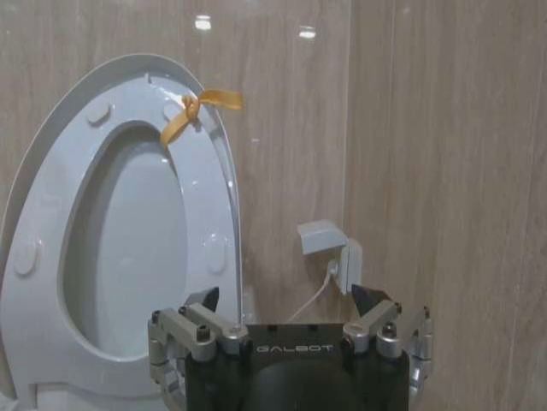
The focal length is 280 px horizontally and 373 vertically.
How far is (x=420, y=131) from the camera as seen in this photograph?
0.462 m

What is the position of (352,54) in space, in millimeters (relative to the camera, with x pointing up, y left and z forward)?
(321, -210, 764)

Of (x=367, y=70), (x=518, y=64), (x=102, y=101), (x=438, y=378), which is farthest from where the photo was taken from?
(x=367, y=70)

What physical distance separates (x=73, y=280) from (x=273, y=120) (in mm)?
530

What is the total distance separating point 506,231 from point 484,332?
3.79 inches

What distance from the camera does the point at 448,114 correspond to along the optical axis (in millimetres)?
394

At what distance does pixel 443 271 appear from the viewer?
40.1 centimetres

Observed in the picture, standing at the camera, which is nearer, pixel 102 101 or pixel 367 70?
pixel 102 101

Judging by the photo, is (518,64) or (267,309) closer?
(518,64)

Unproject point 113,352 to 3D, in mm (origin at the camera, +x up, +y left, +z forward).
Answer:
(-183, 279, 463)

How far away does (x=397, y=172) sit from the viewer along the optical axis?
0.536 meters

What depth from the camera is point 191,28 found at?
2.461ft

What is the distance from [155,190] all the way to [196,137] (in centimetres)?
11.2

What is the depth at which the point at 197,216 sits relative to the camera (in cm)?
46.0

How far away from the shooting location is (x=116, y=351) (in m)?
0.466

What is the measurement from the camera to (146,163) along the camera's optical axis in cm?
51.5

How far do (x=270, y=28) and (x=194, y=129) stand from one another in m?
0.407

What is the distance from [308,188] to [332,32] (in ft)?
1.104

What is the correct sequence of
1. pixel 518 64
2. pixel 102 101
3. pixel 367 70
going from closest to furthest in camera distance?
pixel 518 64, pixel 102 101, pixel 367 70

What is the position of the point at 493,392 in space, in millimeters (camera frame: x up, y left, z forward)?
(-158, -248, 312)

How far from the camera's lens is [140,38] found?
2.436 ft

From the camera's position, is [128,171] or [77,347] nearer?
[77,347]

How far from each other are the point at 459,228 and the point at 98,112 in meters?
0.586
